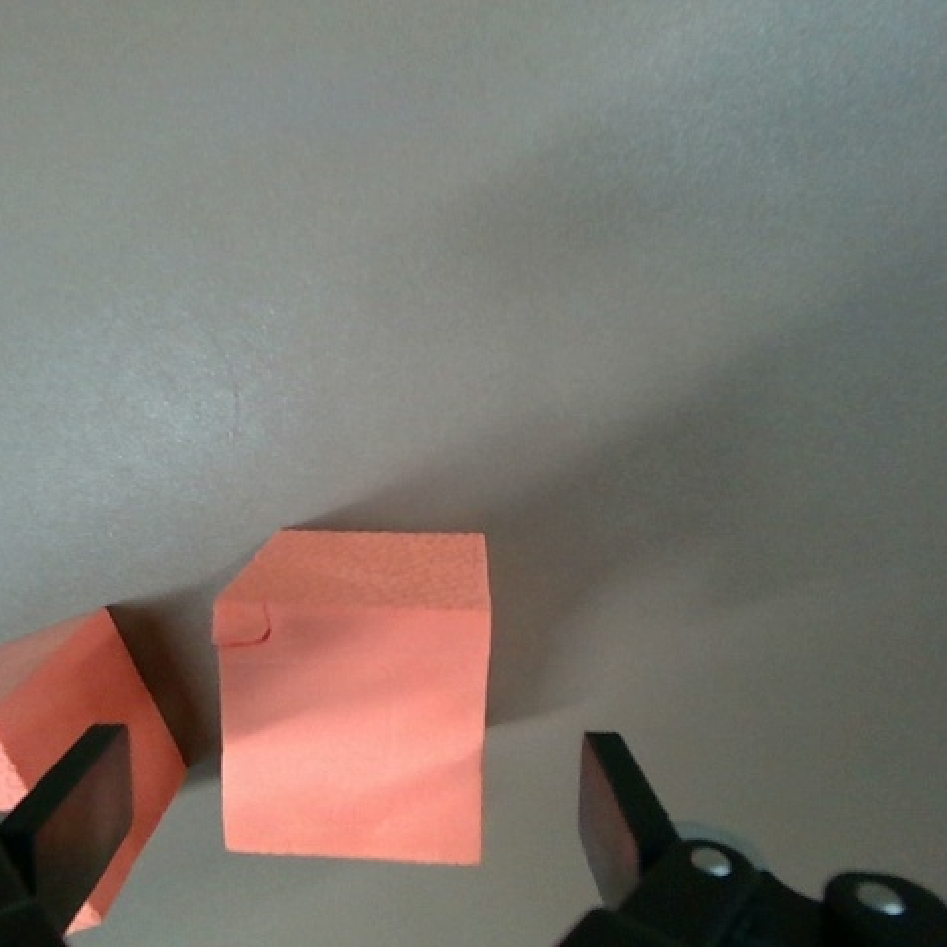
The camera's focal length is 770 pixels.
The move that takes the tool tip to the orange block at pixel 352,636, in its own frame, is 0.1 centimetres to the left, 3.0 centimetres up and 0.0 centimetres forward.
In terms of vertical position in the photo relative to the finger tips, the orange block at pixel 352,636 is further up.
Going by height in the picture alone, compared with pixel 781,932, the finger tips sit higher.
